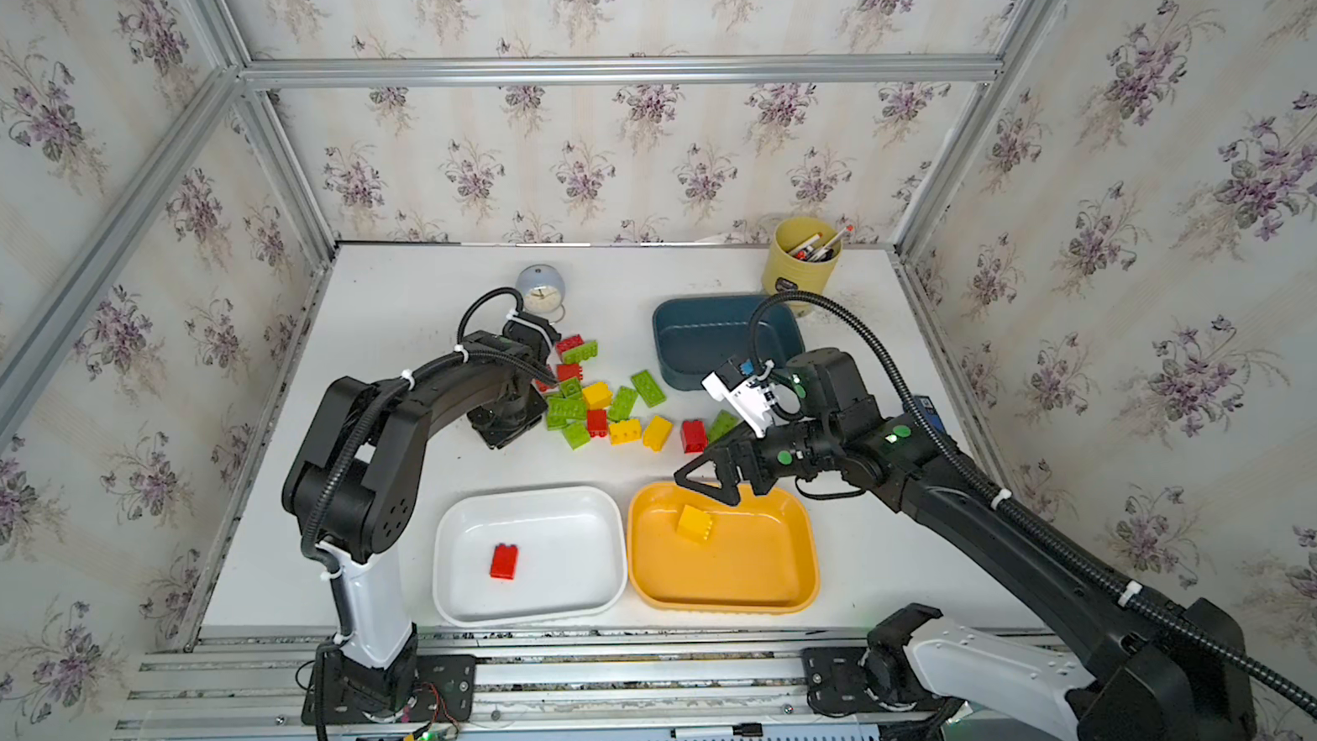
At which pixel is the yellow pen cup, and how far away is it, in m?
(803, 251), 1.098 m
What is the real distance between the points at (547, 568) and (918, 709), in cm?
47.8
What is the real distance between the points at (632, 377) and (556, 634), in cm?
40.1
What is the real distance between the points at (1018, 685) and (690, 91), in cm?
91.3
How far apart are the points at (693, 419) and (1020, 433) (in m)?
0.526
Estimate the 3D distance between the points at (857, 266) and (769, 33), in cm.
49.6
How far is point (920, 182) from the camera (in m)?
1.191
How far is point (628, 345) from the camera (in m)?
1.074
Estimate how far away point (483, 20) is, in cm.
98.0
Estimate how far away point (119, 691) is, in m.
0.723
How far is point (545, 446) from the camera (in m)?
0.968
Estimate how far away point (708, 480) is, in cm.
92.3
